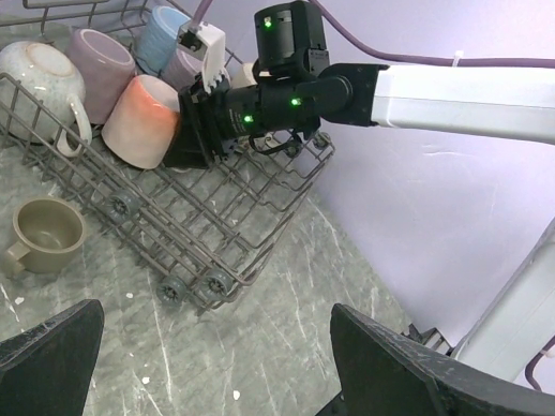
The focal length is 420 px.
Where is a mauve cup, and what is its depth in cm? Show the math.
Location: (105, 63)
Endpoints: (90, 29), (116, 103)
Apparent size = √((116 − 90)² + (103 − 29)²) = 78 px
Actual size ≈ 9.7 cm
Depth = focal length × actual size ÷ apparent size = 420 × 9.7 ÷ 78 = 52.2 cm
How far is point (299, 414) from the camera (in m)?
0.49
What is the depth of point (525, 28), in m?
0.59
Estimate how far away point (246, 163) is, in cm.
72.5
